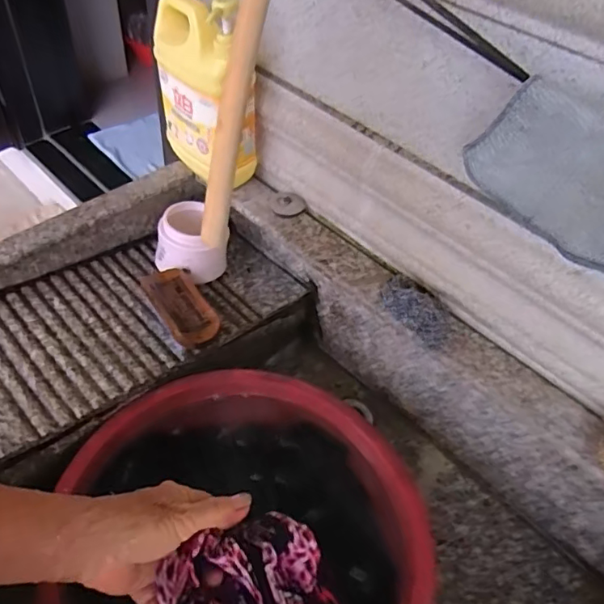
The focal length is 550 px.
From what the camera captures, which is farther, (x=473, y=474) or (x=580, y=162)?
(x=473, y=474)

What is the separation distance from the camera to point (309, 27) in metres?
0.610

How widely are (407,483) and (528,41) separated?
437 millimetres

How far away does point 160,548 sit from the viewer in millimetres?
353

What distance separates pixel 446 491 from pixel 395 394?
0.137 meters

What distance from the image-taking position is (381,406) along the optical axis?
806 millimetres

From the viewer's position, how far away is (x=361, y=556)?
1.859 feet

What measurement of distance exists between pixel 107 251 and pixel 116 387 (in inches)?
9.42

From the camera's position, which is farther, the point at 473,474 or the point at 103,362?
the point at 473,474

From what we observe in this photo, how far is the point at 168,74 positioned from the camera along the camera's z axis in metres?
0.689

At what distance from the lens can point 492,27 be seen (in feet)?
1.540

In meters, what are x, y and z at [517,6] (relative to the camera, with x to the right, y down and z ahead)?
(0.161, -0.224, 0.434)

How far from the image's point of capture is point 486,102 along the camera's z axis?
511 millimetres

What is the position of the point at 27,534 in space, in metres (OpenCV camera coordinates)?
(-0.161, 0.135, 0.313)

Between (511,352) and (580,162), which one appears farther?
(511,352)

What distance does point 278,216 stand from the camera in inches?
29.34

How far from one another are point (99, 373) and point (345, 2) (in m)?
0.477

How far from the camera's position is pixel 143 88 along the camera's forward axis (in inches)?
71.02

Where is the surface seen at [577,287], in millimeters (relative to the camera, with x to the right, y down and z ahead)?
(246, -13, 522)

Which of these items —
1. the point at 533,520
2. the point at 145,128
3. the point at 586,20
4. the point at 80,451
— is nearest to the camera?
the point at 586,20

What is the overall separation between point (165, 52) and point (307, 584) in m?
0.608

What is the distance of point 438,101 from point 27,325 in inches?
20.53

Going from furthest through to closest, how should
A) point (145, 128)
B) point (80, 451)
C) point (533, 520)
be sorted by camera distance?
point (145, 128), point (533, 520), point (80, 451)
